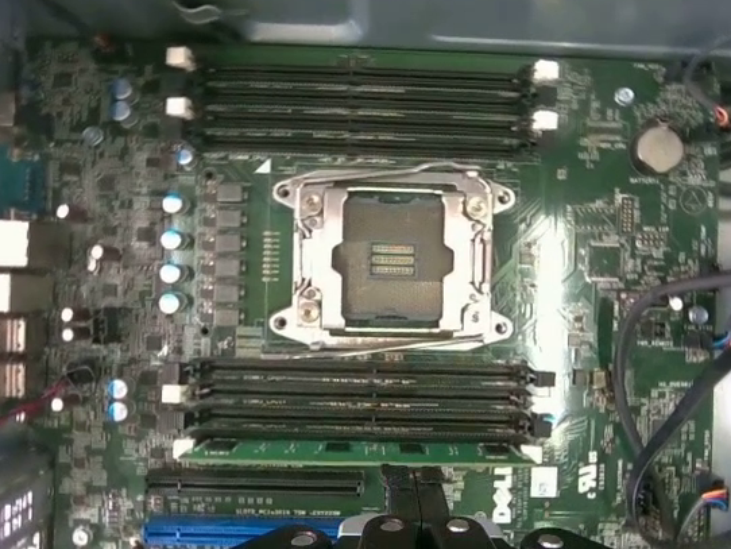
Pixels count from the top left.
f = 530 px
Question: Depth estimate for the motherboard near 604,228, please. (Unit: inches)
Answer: around 9.0 in

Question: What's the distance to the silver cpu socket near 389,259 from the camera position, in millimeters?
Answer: around 227 mm

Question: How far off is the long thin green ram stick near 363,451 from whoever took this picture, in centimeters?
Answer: around 20.9 cm

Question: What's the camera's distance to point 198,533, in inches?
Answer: around 8.7 in

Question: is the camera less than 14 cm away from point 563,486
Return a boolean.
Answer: false

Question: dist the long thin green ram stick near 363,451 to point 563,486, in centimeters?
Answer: around 9.2 cm

